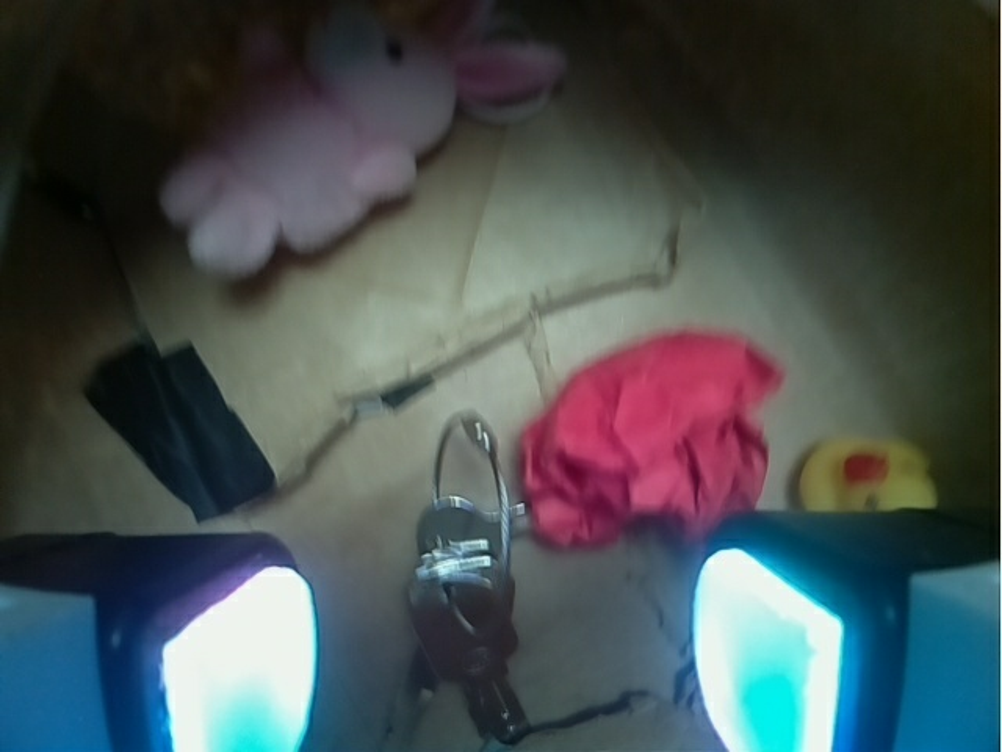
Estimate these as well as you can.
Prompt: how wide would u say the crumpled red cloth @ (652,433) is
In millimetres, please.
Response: It measures about 36 millimetres.

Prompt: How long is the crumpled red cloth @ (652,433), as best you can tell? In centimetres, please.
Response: About 5.4 centimetres, I think.

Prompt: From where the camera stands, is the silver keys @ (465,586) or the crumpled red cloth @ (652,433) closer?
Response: The nearer one is the crumpled red cloth.

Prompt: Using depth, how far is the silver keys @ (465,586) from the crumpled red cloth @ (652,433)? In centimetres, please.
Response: Around 6.7 centimetres.

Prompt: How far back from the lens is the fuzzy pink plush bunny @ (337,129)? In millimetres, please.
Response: About 116 millimetres.

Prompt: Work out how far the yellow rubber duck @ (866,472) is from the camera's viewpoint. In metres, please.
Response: Depth: 0.111 metres.

